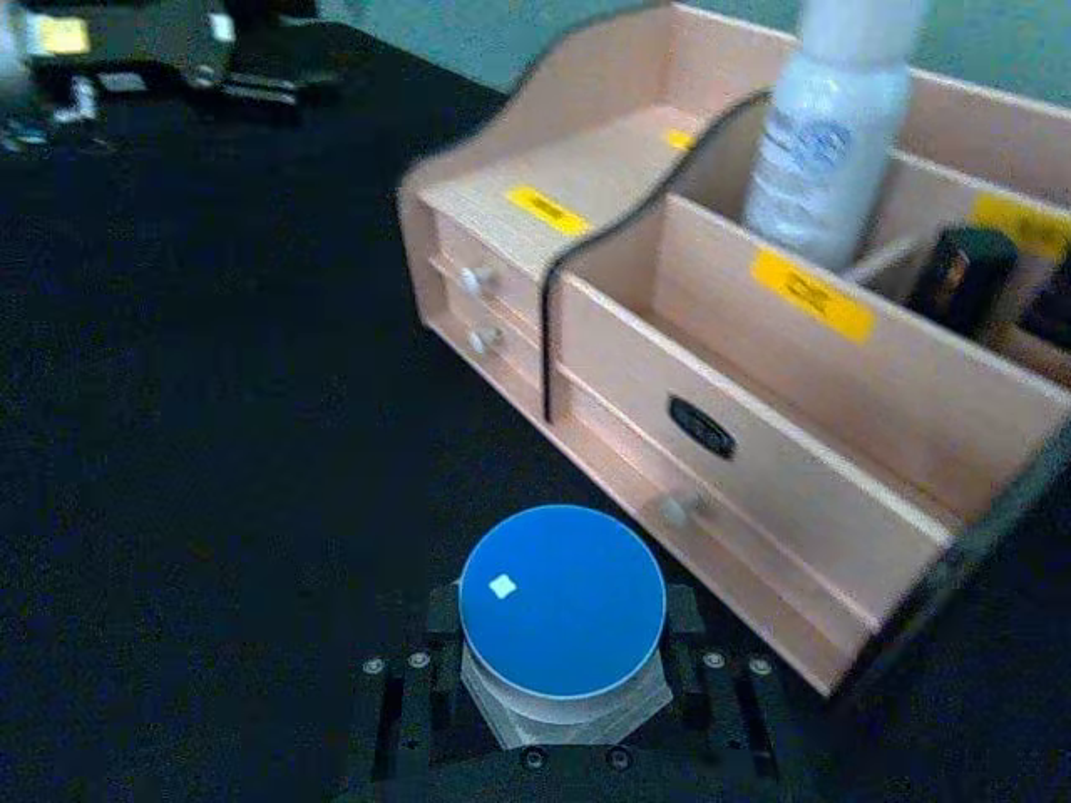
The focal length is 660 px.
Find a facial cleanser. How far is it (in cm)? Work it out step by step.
Position in the image: (829, 136)
Opposite edges: (771, 100), (893, 140)
Span in pixels = √((893 − 771)² + (140 − 100)²) = 128 px
Actual span ≈ 4.3 cm
Depth = focal length × actual span ÷ span in pixels = 660 × 4.3 ÷ 128 = 22.2 cm
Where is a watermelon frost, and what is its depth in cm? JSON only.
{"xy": [561, 604], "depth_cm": 14.7}
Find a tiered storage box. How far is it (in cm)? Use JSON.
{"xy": [804, 385], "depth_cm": 26.0}
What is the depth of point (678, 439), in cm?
24.7
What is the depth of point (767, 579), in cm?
25.1
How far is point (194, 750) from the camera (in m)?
0.23
